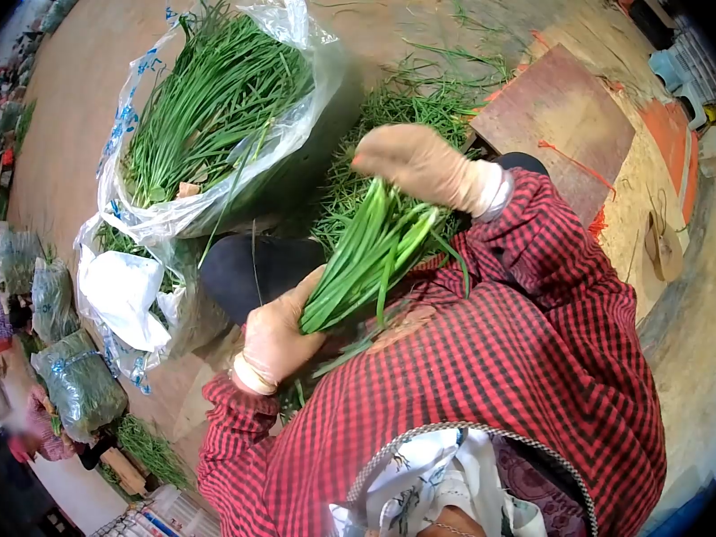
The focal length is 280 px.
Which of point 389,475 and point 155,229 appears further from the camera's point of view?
point 155,229

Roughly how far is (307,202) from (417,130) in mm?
464

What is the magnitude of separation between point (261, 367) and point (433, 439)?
0.631 feet

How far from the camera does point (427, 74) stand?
0.69m

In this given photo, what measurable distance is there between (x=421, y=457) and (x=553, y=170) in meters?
0.53

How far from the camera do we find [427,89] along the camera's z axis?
69.7cm

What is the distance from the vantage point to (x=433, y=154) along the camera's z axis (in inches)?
9.19

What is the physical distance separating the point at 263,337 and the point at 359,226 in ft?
0.53

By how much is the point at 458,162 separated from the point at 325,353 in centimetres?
32.0

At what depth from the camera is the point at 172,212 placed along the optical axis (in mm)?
378

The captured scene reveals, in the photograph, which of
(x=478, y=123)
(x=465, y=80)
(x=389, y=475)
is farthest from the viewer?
(x=465, y=80)

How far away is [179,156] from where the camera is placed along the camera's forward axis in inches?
15.27

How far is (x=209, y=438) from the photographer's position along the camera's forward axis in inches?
10.67

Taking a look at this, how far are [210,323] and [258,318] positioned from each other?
21.72 inches

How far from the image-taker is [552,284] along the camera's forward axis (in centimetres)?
22.4

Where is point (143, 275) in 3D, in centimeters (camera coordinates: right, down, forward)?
(-45.7, 1.3, 45.4)

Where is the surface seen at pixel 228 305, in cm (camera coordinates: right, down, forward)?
(-19.9, 5.6, 38.8)

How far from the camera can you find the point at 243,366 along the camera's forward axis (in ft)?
0.92

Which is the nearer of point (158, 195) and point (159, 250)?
point (158, 195)

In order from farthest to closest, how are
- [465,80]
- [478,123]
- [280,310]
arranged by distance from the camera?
[465,80], [478,123], [280,310]

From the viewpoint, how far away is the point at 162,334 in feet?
1.52

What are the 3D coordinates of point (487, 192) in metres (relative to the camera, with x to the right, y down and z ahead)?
(0.120, -0.070, 0.227)

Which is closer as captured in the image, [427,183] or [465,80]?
[427,183]
